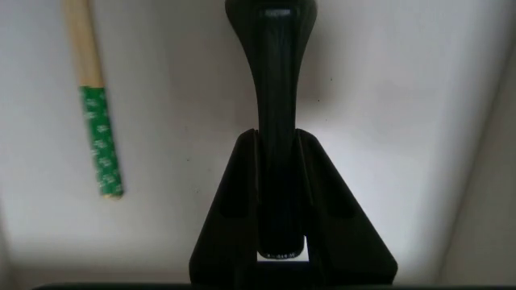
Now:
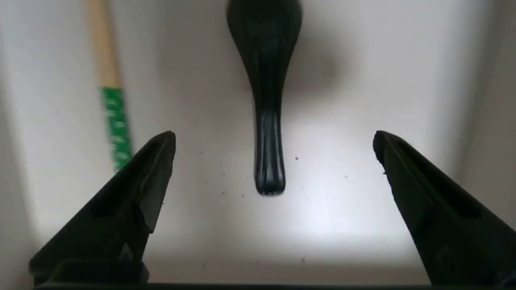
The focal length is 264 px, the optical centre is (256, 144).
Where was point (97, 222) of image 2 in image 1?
on the gripper
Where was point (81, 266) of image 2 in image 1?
on the gripper
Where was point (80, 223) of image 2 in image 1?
on the gripper
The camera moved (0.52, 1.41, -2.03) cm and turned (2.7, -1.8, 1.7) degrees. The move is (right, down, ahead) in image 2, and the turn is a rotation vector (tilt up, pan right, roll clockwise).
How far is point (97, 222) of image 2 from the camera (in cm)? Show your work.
Match in image 1: it moves with the camera, so can't triangulate
Estimated depth ≈ 7.7 cm
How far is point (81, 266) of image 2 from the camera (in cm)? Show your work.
Match in image 1: it moves with the camera, so can't triangulate
Estimated depth ≈ 6.1 cm
